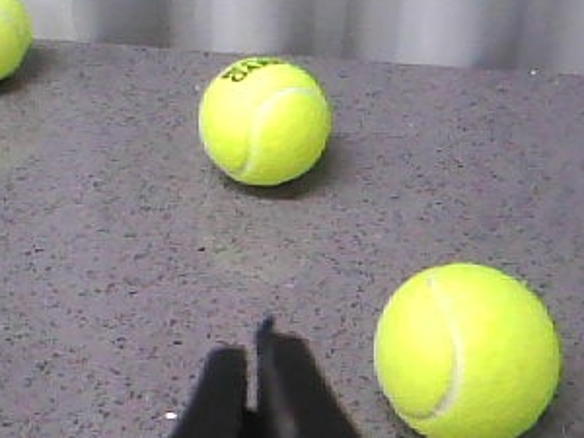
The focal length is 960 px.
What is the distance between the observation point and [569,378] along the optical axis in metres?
0.406

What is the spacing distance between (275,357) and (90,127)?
0.456m

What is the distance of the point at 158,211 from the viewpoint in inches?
19.01

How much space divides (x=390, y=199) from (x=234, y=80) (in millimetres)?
103

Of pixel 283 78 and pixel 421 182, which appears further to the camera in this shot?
pixel 421 182

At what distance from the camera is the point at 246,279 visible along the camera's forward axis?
0.445 meters

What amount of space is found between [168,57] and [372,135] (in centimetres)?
15.6

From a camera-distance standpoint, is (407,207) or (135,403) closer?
(135,403)

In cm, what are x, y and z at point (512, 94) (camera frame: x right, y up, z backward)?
(13.7, 7.8, -60.2)

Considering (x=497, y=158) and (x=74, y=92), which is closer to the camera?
(x=497, y=158)

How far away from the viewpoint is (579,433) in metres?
0.382

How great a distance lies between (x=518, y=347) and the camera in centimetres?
34.5

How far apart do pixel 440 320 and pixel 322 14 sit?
0.353 m

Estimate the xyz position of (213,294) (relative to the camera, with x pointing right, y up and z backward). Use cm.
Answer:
(-3.6, -3.4, -43.5)

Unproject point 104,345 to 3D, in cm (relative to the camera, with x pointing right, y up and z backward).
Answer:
(-7.9, -5.3, -40.5)

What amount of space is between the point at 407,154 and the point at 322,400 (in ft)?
1.468

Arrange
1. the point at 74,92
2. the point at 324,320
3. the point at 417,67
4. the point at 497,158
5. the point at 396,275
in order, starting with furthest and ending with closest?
the point at 417,67 → the point at 74,92 → the point at 497,158 → the point at 396,275 → the point at 324,320

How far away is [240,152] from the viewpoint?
1.541ft

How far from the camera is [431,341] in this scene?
1.135 ft

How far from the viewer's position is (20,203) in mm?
484

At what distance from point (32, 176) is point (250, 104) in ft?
0.421

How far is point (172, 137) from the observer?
1.779ft

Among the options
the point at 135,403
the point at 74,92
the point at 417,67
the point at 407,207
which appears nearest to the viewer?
the point at 135,403
